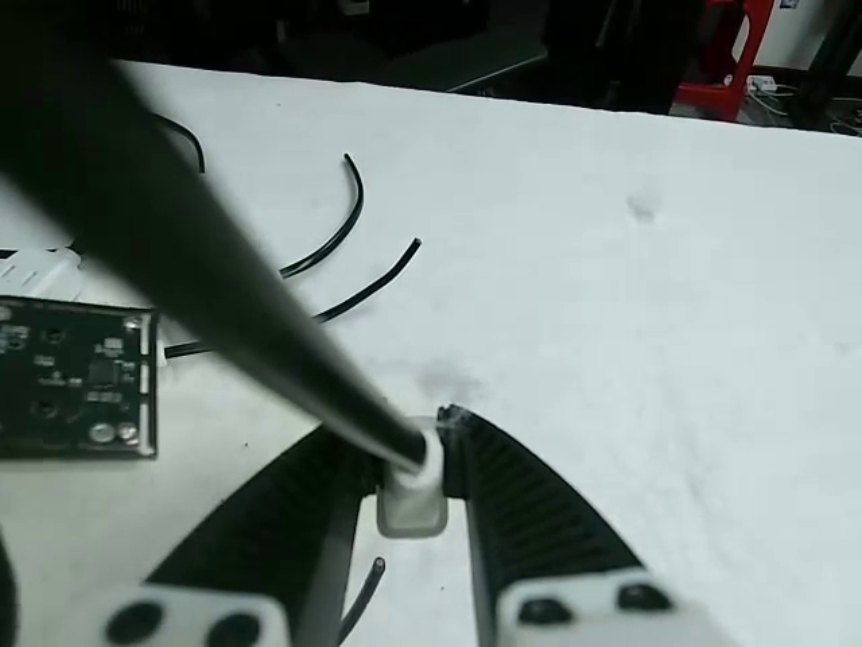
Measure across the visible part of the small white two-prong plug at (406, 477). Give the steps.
True size ≈ 1.1 cm
Edges: (386, 479), (442, 476)
Size in pixels = √((442 − 386)² + (479 − 476)²) = 56 px
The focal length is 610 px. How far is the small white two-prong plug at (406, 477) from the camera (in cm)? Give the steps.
Distance = focal length × true size / size in pixels = 610 × 1.1 / 56 = 12.0 cm
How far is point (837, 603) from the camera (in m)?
0.216
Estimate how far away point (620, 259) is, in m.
0.332
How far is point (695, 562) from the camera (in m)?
0.223
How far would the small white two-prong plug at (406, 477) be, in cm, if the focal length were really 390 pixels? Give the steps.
Distance = focal length × true size / size in pixels = 390 × 1.1 / 56 = 7.7 cm
